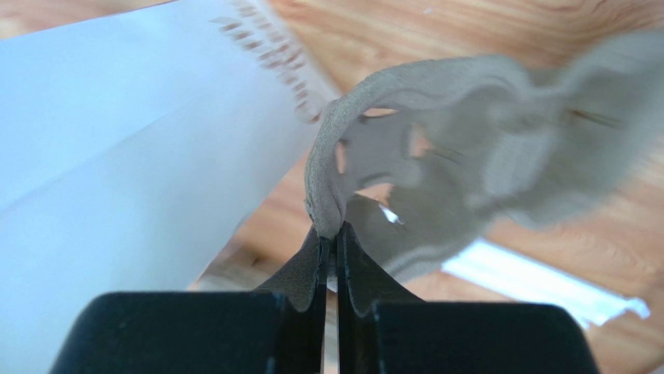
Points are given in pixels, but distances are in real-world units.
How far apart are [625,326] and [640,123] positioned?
22.0cm

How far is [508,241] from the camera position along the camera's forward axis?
299 millimetres

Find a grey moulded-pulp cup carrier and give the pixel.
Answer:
(467, 155)

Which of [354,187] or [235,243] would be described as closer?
[354,187]

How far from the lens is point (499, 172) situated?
0.750ft

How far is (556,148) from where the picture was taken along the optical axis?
8.86 inches

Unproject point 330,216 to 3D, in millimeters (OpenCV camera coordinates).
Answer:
(-2, 9, 123)

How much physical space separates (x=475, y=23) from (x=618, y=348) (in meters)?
0.354

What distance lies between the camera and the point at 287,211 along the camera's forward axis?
37.3 cm

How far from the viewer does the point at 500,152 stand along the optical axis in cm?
22.0

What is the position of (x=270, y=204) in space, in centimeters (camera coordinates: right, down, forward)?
(-7.4, 1.6, 37.5)

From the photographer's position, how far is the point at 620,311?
30.5 cm

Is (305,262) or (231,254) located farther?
(231,254)

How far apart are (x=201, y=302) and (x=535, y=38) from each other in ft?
0.768

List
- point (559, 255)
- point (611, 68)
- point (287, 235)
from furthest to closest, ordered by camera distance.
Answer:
point (287, 235), point (559, 255), point (611, 68)

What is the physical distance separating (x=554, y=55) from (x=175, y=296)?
241 millimetres

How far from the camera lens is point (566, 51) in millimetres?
197

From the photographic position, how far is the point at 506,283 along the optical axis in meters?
0.329
